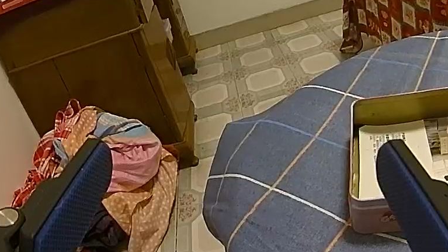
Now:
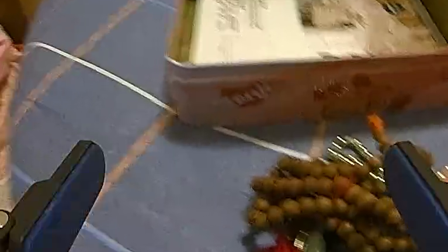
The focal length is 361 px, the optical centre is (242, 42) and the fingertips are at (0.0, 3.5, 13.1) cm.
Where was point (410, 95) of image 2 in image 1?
out of view
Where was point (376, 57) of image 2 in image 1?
out of view
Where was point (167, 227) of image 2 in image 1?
out of view
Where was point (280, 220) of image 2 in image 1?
out of view
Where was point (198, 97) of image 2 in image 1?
[368, 217]
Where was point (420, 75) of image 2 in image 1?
out of view
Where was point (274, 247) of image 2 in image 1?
out of view
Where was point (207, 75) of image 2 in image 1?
[375, 204]
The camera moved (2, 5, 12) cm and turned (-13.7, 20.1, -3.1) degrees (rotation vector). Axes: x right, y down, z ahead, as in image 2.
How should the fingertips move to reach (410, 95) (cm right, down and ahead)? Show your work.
Same point in image 1: out of view, so can't triangulate
Depth by eye ≈ 19.6 cm
Right of the camera ≈ 9.9 cm
Down from the camera ≈ 3.1 cm
Offset = (right, down, depth) − fingertips = (9.9, 3.1, 19.6) − (0.0, 3.5, 13.1) = (9.9, -0.4, 6.5) cm
Between the fingers? no
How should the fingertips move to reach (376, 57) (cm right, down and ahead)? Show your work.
Same point in image 1: out of view, so can't triangulate
Depth by eye ≈ 17.9 cm
Right of the camera ≈ 7.0 cm
Down from the camera ≈ 0.7 cm
Offset = (right, down, depth) − fingertips = (7.0, 0.7, 17.9) − (0.0, 3.5, 13.1) = (7.0, -2.8, 4.8) cm
Between the fingers? no
